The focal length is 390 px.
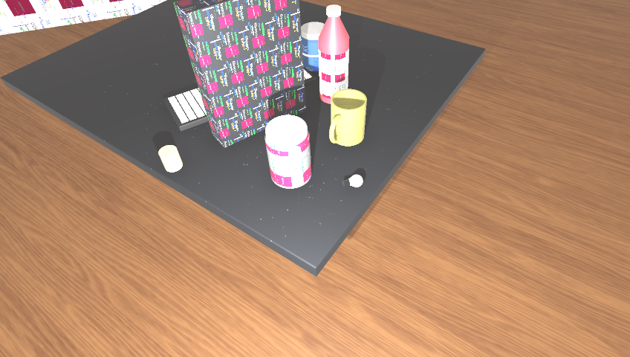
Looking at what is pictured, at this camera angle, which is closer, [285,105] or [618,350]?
[285,105]

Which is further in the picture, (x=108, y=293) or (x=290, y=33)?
(x=108, y=293)

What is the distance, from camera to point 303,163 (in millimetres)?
705

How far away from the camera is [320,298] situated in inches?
54.33

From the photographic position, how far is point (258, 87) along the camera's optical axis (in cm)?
79.1

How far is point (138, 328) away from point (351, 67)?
111.3 cm

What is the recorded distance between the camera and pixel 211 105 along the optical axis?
29.76 inches

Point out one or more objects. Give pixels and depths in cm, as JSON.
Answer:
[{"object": "jar", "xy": [288, 151], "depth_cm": 66.9}, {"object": "bottle", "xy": [333, 55], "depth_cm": 83.4}, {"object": "mug", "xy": [348, 118], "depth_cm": 77.1}, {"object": "box", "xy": [244, 62], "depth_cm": 73.7}]

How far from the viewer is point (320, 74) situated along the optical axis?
88.9 centimetres

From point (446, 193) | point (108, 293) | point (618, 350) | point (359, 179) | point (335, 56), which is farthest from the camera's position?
point (446, 193)

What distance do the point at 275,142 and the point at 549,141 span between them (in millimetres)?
1731

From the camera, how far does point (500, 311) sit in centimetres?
132.6

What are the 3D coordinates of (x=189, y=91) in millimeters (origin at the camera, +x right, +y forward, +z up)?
(-308, 954, 213)

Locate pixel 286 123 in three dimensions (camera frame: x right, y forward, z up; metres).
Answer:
(-0.051, 0.688, 0.097)

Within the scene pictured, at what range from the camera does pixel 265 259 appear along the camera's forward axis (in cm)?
149.6

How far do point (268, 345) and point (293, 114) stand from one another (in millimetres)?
800

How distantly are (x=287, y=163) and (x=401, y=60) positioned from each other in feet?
1.78

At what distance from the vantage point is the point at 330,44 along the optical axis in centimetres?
81.7
